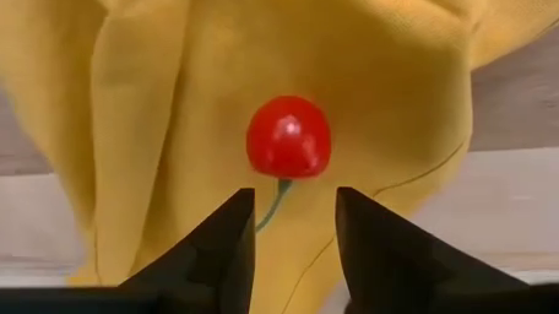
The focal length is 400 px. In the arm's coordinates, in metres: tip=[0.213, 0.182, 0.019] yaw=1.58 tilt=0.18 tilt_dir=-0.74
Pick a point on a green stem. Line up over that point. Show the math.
Green stem: at (282, 190)
Going straight down, the gripper lands at: (302, 184)
Gap right in the picture ≈ -0.006 m
Gap up in the picture ≈ -0.012 m
Picture right, in the arm's axes = (cos(yaw), sin(yaw)) = (cos(1.58), sin(1.58)) = (-0.009, 1.000)
Picture up, in the arm's axes = (-sin(yaw), cos(yaw)) = (-1.000, -0.009)
Move = gap right × picture right + gap up × picture up = -0.006 × (-0.009, 1.000) + (-0.012) × (-1.000, -0.009) = (0.012, -0.006) m
Goal = tip + move = (0.213, 0.182) + (0.012, -0.006) = (0.225, 0.176) m
Length of the move = √(0.012² + (-0.006)²) = 0.013 m
Already lined up (within 0.02 m)? 0.013 < 0.02, so yes
